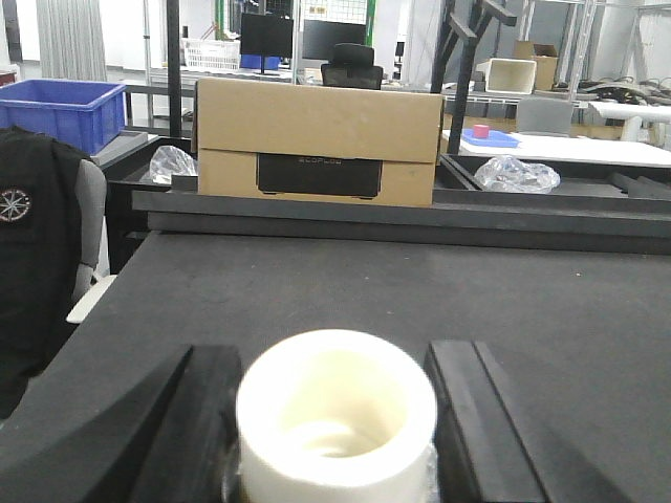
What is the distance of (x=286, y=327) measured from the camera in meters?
0.707

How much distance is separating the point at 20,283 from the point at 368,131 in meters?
0.731

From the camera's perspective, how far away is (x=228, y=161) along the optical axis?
3.125 feet

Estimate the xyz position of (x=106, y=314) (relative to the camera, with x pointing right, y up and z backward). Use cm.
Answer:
(-29.5, -11.8, -71.1)

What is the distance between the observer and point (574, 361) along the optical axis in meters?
0.686

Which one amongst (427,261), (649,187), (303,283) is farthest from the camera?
(649,187)

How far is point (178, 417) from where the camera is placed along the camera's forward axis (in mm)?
85

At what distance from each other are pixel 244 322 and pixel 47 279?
1.794 feet

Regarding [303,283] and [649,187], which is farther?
[649,187]

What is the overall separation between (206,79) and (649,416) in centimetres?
81.4

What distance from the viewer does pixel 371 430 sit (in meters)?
0.098

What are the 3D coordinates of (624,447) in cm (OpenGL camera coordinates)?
(31.5, -22.9, -54.5)

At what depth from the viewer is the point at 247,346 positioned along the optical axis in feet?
2.169

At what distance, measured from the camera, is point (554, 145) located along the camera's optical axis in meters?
2.260

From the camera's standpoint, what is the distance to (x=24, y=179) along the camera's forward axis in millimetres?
1033

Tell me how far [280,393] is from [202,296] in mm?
702

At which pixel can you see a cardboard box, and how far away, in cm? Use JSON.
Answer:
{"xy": [317, 143], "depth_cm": 95.5}

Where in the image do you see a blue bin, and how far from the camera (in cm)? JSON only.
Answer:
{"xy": [64, 111], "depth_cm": 138.0}

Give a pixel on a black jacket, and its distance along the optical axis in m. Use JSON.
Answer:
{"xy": [37, 261], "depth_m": 1.031}

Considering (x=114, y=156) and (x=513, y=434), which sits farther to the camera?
(x=114, y=156)

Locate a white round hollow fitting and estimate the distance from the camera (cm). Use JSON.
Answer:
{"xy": [336, 414], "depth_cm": 10.1}
